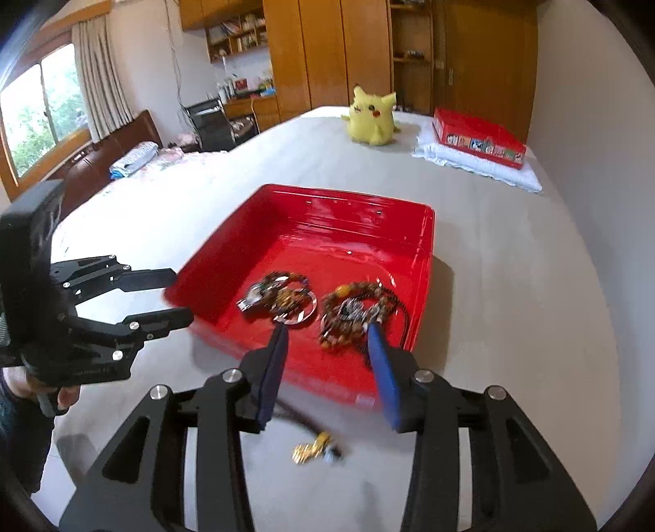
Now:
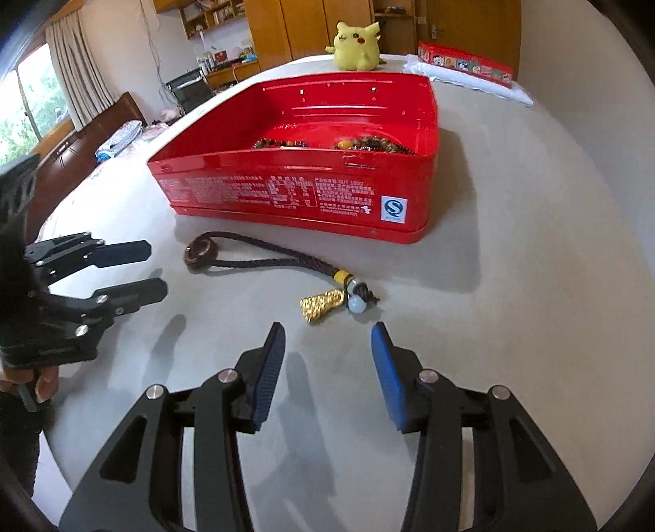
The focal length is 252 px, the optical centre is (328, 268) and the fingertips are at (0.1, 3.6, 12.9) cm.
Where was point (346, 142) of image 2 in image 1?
[344, 288]
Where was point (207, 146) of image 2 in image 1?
[218, 267]
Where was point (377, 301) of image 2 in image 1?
[344, 457]
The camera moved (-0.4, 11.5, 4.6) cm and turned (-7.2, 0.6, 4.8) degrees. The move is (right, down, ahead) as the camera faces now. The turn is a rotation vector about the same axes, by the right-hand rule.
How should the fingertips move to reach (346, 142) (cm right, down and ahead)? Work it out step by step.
Match in image 1: (344, 288)
Lens distortion: too large to triangulate
Depth ~ 23.4 cm
Right of the camera ~ 1.8 cm
Down from the camera ~ -12.9 cm
From the fingertips = (right, down, depth) - fingertips = (1.8, -12.9, 23.4) - (0.1, 3.6, 12.9) = (1.7, -16.5, 10.5) cm
Between the fingers? no
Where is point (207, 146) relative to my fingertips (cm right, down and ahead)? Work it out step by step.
Match in image 1: (218, 267)
Lens distortion: too large to triangulate
Depth ~ 24.6 cm
Right of the camera ~ -14.2 cm
Down from the camera ~ -14.4 cm
From the fingertips = (right, down, depth) - fingertips = (-14.2, -14.4, 24.6) - (0.1, 3.6, 12.9) = (-14.3, -18.0, 11.7) cm
Between the fingers? no
